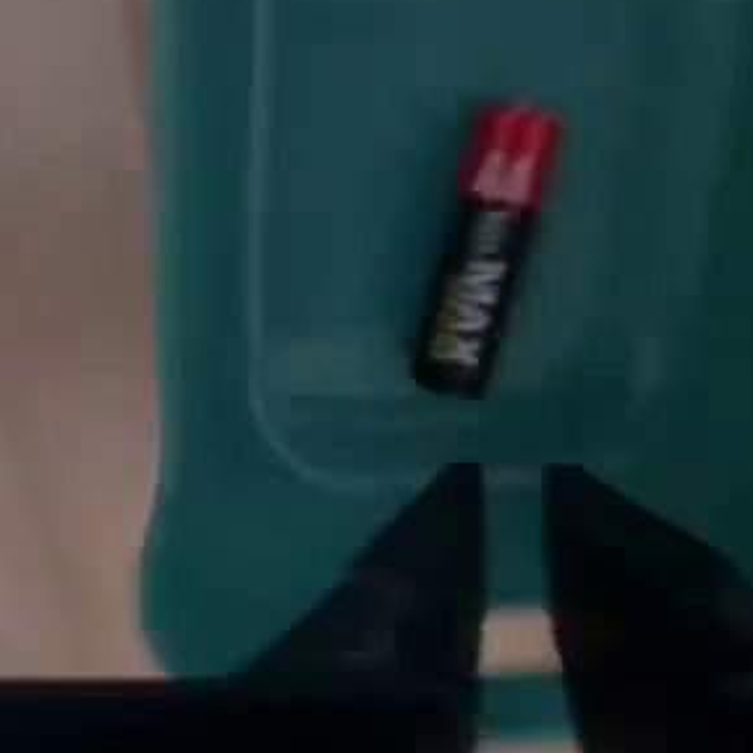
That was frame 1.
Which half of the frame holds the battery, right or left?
Right.
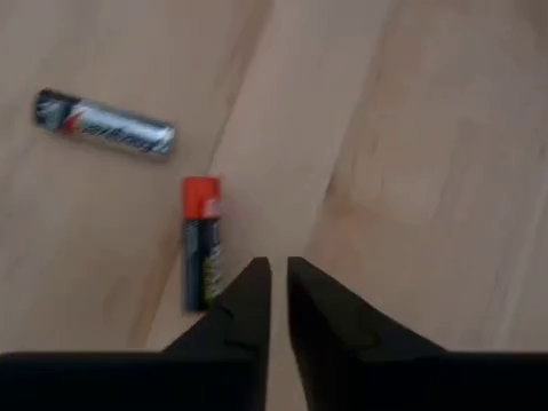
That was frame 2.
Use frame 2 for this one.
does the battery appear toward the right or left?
Left.
